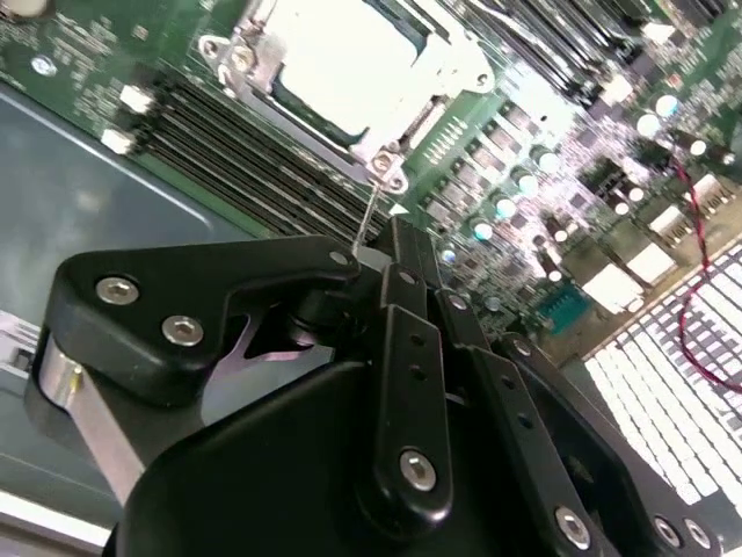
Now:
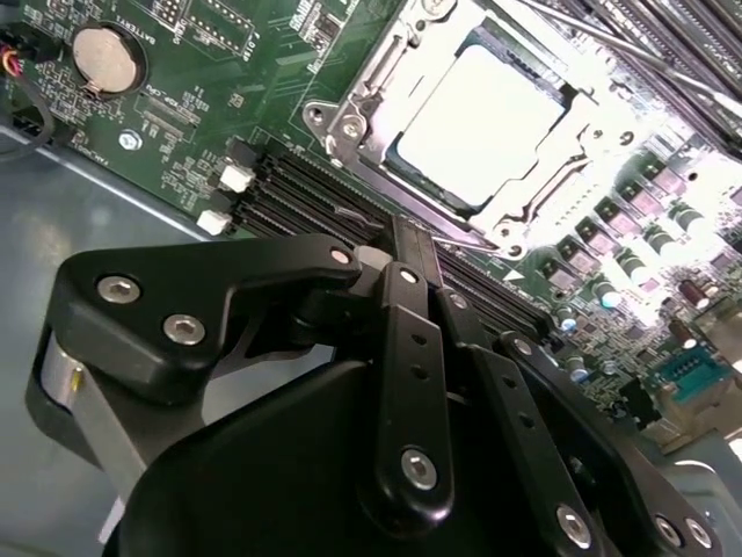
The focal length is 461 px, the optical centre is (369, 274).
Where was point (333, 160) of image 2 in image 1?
[228, 91]
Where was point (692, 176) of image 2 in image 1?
[543, 118]
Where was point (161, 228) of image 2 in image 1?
[72, 148]
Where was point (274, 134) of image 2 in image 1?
[175, 65]
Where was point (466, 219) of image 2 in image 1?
[349, 150]
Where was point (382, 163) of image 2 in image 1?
[270, 93]
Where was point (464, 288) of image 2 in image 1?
[355, 221]
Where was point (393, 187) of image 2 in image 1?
[283, 119]
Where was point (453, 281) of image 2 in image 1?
[346, 214]
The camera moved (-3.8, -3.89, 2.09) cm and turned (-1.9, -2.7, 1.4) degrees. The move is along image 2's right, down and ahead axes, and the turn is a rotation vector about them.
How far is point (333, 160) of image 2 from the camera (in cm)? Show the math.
Match in image 1: (228, 91)
Lens distortion: small
With the camera's turn undone = (228, 91) rotated by (1.9, 2.7, -1.4) degrees = (245, 79)
Disparity in x = 245 - 333 = -88 px
Pixels from centre = 245 - 369 = -124 px
Depth = (focal length * move right - pixels from centre * move ahead) / disparity = (461 * (-3.8) - (-124) * 2.09) / (-88) = (-1751.8 - (-259.16)) / (-88) = -1492.64 / (-88) = 17.0 cm
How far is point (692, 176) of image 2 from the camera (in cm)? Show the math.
Match in image 1: (543, 118)
Lens distortion: small
With the camera's turn undone = (543, 118) rotated by (1.9, 2.7, -1.4) degrees = (566, 93)
Disparity in x = 566 - 692 = -126 px
Pixels from centre = 566 - 369 = 197 px
Depth = (focal length * move right - pixels from centre * move ahead) / disparity = (461 * (-3.8) - 197 * 2.09) / (-126) = (-1751.8 - 411.73) / (-126) = -2163.53 / (-126) = 17.2 cm
